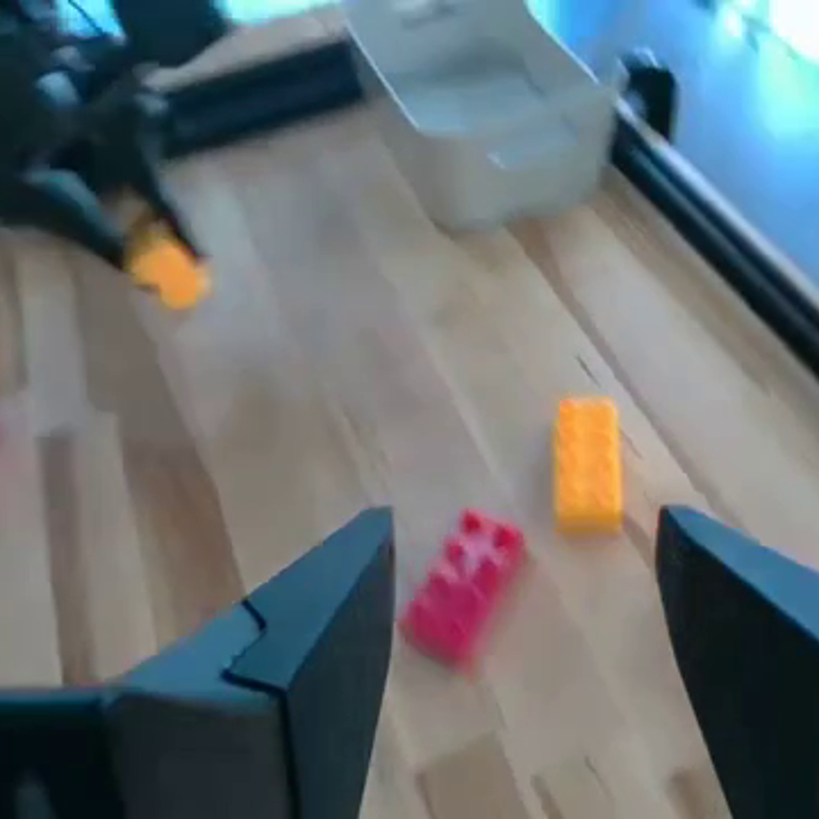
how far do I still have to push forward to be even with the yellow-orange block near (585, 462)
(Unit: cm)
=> Around 23.1 centimetres to go.
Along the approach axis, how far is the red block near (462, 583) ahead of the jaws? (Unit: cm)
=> About 18.3 centimetres.
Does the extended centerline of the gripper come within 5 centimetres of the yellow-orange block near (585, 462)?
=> No
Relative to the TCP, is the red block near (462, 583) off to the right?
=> No
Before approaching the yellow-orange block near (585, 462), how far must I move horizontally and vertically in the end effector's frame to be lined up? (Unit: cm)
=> Go 4.8 centimetres to the right and 9.3 centimetres down.
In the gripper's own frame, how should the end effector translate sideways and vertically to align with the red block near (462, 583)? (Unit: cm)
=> In gripper coordinates, pointing the fingers straight at the red block near (462, 583) calls for a shift of 1.1 centimetres to the left and 13.0 centimetres down.
